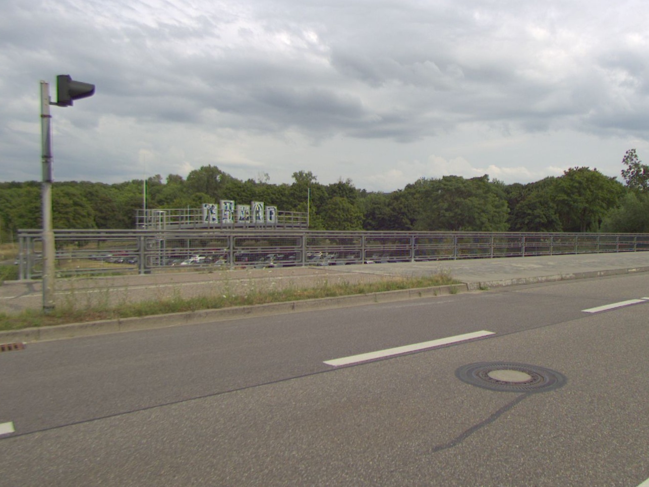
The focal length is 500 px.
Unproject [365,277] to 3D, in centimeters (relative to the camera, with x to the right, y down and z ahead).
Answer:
(106, 82, 1261)

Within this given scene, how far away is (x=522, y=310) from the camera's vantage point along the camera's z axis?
919 cm

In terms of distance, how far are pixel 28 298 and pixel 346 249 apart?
8879 mm

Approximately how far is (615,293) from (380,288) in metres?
5.62

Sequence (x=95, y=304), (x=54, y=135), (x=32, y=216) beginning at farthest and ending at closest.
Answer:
1. (x=32, y=216)
2. (x=95, y=304)
3. (x=54, y=135)

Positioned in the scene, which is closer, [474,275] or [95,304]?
[95,304]

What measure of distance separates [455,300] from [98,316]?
670 centimetres

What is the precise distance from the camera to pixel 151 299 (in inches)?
349

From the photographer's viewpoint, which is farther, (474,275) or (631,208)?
(631,208)

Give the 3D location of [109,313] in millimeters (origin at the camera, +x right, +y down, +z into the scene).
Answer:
(-3267, 1021, 8046)

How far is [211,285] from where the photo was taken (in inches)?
426

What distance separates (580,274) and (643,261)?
19.9 feet

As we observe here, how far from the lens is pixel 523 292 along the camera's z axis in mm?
11598

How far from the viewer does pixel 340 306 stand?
972cm

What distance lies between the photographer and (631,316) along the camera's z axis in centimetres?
826

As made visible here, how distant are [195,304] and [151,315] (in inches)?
30.2

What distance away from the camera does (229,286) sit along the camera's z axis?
9480 mm

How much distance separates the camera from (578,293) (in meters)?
11.1

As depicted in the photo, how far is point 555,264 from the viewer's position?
1711 centimetres

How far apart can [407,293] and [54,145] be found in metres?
7.21

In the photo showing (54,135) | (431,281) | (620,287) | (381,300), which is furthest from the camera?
(620,287)

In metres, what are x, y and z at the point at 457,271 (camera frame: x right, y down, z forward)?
(3.89, 0.79, 14.32)

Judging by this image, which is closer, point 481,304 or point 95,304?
point 95,304
